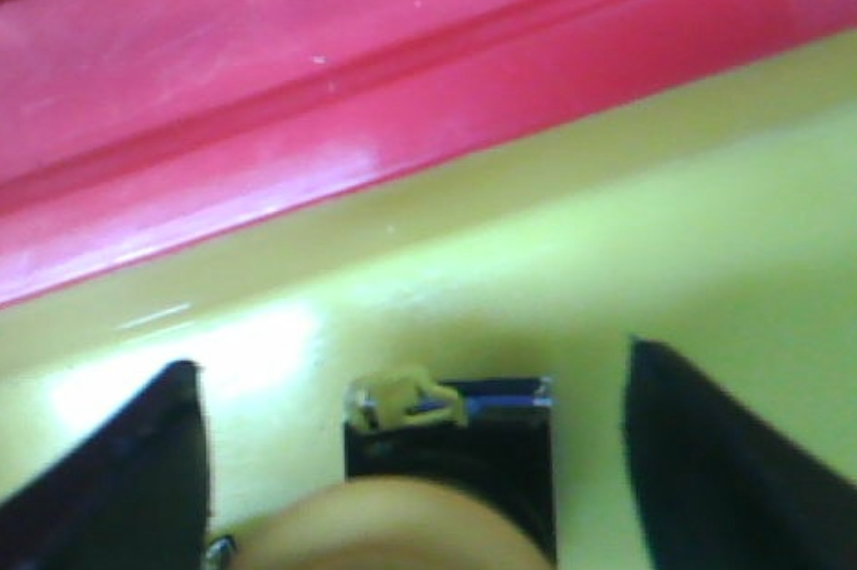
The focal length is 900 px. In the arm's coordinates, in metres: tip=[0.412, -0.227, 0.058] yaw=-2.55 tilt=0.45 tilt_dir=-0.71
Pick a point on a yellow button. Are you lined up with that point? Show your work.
Yellow button: pixel (398, 561)
Going straight down, the gripper lands at: (431, 422)
Gap right in the image ≈ 0.001 m
Gap up in the image ≈ -0.006 m
Image right, in the arm's axes = (cos(yaw), sin(yaw)) = (cos(-2.55), sin(-2.55)) = (-0.830, -0.558)
Image up, in the arm's axes = (-sin(yaw), cos(yaw)) = (0.558, -0.830)
Move = gap right * image right + gap up * image up = 0.001 * (-0.830, -0.558) + (-0.006) * (0.558, -0.830) = (-0.004, 0.004) m
New position = tip + move = (0.412, -0.227) + (-0.004, 0.004) = (0.408, -0.223) m
Length of the move = sqrt((-0.004)^2 + 0.004^2) = 0.006 m
Lined up (within 0.02 m)? 0.006 < 0.02, so yes
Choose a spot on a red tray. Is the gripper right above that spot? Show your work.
Red tray: pixel (177, 42)
Going straight down, the gripper lands at: (431, 422)
Gap right in the image ≈ -0.049 m
Gap up in the image ≈ 0.060 m
Image right, in the arm's axes = (cos(yaw), sin(yaw)) = (cos(-2.55), sin(-2.55)) = (-0.830, -0.558)
Image up, in the arm's axes = (-sin(yaw), cos(yaw)) = (0.558, -0.830)
Move = gap right * image right + gap up * image up = -0.049 * (-0.830, -0.558) + 0.060 * (0.558, -0.830) = (0.074, -0.022) m
New position = tip + move = (0.412, -0.227) + (0.074, -0.022) = (0.486, -0.249) m
Length of the move = sqrt(0.074^2 + (-0.022)^2) = 0.077 m
Lined up (within 0.02 m)? 0.077 >= 0.02, so no
